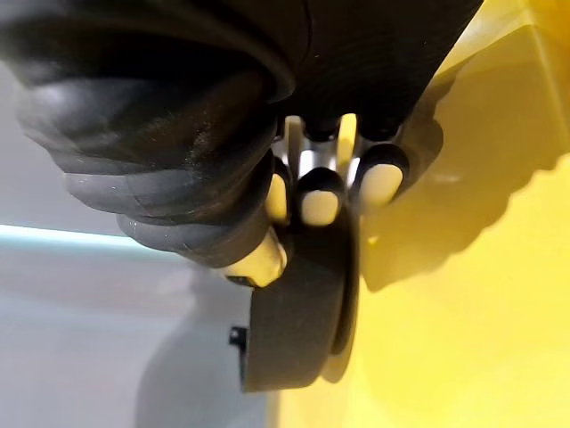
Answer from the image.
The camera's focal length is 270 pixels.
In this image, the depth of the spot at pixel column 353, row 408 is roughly 166 mm.
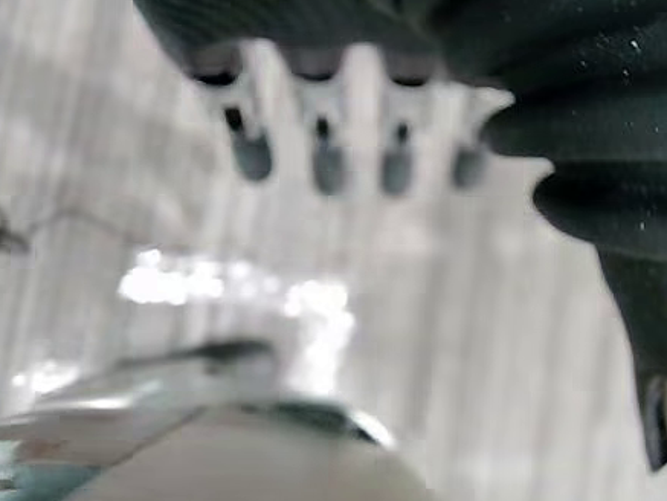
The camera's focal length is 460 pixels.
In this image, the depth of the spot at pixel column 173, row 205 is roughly 534 mm.
